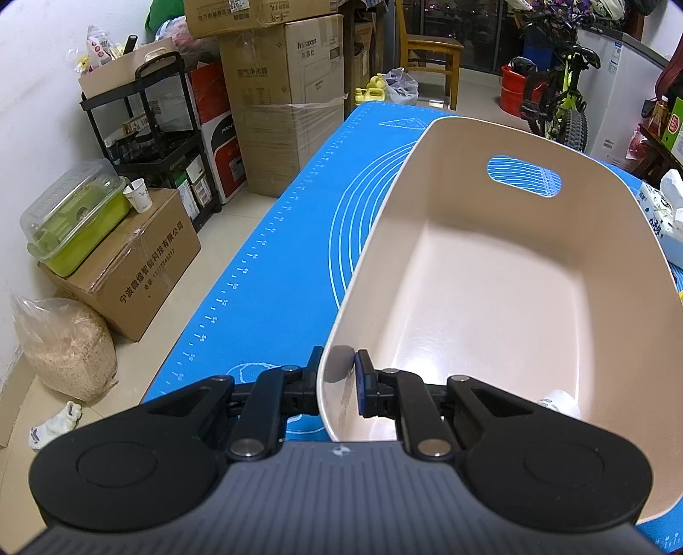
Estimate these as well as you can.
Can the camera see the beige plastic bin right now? yes
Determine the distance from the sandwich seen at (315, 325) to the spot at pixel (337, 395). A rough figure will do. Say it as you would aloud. no sandwich in view
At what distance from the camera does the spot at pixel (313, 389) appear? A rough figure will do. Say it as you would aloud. ten centimetres
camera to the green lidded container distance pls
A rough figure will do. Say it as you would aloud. sixty centimetres
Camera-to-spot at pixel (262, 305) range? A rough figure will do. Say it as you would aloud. twenty-six centimetres
